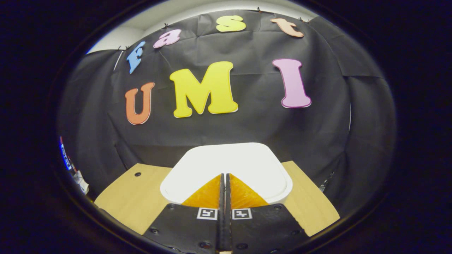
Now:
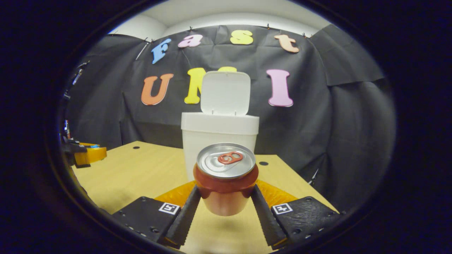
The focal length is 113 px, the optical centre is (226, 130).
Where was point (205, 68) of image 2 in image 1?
[191, 68]
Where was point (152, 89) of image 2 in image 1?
[135, 104]
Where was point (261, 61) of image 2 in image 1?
[263, 49]
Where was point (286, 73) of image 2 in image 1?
[298, 63]
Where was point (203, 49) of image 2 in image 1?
[184, 45]
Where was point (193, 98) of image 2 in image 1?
[184, 111]
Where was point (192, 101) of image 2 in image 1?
[183, 114]
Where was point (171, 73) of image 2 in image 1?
[151, 82]
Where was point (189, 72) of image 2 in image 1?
[172, 76]
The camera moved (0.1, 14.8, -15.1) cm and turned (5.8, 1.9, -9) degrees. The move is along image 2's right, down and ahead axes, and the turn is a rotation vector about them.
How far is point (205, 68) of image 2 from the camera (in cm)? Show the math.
Same point in image 1: (191, 68)
Lens distortion: too large to triangulate
Depth by eye ≈ 69.1 cm
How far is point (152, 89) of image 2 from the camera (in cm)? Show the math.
Same point in image 1: (135, 104)
Lens distortion: too large to triangulate
Depth by eye ≈ 71.6 cm
